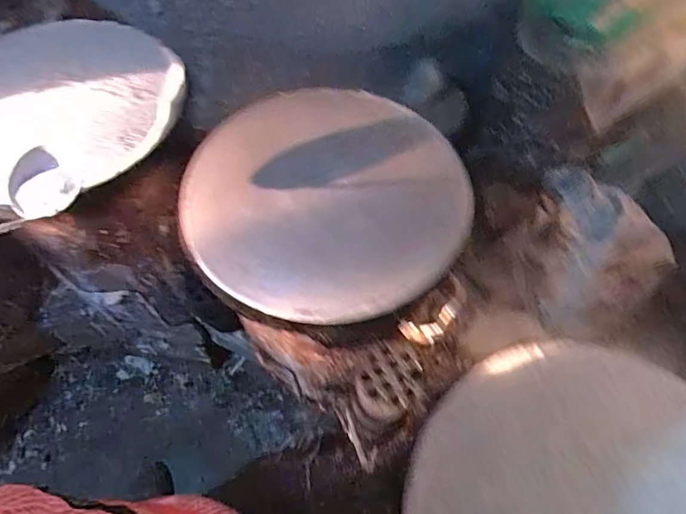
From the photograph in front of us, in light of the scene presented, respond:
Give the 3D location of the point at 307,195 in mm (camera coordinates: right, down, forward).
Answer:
(-47, -81, 626)

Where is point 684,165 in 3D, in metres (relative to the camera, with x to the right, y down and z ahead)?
(0.999, -0.268, 1.391)

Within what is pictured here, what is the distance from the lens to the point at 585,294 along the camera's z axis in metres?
1.402

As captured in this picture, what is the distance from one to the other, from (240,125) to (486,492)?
1.870 feet

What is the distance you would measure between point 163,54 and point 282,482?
3.583ft

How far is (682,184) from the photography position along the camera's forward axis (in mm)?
1425

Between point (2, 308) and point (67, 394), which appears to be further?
point (67, 394)

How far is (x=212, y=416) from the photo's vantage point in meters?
1.384

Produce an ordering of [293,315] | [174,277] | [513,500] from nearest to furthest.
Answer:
[513,500] → [293,315] → [174,277]

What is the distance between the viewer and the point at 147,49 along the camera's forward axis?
815mm

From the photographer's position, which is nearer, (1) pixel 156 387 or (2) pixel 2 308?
(2) pixel 2 308

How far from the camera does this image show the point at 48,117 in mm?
698

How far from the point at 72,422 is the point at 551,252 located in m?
1.484

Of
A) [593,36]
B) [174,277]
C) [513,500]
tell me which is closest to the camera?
[513,500]

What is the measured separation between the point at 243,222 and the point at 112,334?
83.3cm

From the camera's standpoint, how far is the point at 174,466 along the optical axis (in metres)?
1.355

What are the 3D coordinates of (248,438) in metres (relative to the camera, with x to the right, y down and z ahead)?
(-0.269, 0.516, 1.349)

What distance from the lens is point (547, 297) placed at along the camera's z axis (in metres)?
1.464

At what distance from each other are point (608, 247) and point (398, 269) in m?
1.012

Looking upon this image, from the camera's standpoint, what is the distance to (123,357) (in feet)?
4.605

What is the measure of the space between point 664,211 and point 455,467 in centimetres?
138.1

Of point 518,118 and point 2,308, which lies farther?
point 518,118

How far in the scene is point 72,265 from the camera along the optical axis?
2.743 ft
